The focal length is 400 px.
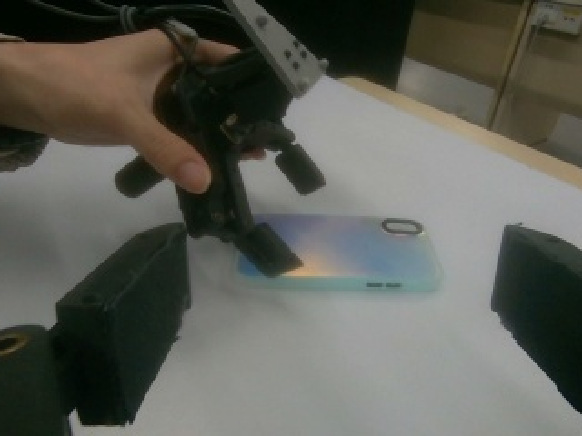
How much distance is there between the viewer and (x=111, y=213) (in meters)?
0.34

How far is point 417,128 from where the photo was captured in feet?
1.64

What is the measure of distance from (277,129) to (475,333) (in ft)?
0.62

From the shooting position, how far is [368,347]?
23.3 cm

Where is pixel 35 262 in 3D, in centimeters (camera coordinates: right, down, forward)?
(-18.6, 3.3, 29.4)

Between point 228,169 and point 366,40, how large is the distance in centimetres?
143.3

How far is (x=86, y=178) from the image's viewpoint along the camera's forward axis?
38.7 centimetres

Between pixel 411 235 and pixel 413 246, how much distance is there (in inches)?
0.54

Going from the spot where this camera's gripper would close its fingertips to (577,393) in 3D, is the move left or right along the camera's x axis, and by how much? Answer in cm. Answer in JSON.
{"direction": "right", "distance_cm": 4.2}

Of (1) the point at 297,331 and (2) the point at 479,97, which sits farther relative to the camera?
(2) the point at 479,97

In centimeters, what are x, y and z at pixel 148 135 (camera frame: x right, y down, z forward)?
(-7.1, -4.1, 19.9)

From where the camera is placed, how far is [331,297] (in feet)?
0.88

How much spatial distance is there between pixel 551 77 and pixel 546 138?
67.8 cm

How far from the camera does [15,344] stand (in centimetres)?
6.2

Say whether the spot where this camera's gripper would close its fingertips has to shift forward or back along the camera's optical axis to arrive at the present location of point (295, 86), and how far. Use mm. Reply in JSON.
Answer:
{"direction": "forward", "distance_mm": 89}

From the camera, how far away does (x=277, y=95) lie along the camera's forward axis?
21.9cm

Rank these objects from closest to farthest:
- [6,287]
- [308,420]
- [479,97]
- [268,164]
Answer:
[308,420], [6,287], [268,164], [479,97]

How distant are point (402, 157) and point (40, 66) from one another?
342 mm

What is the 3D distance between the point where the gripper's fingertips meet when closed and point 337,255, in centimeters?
18.8

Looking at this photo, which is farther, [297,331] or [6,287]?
[6,287]

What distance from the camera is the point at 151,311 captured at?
7.8 cm

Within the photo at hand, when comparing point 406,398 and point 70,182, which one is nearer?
point 406,398

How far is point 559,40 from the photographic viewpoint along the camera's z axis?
1.38m

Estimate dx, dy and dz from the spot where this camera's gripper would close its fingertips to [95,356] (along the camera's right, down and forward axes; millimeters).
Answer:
(-45, 16, -47)

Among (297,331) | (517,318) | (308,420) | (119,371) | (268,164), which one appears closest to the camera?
(119,371)

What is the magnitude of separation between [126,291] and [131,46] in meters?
0.19

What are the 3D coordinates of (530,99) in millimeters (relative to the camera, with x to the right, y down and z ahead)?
(961, -479, 1544)
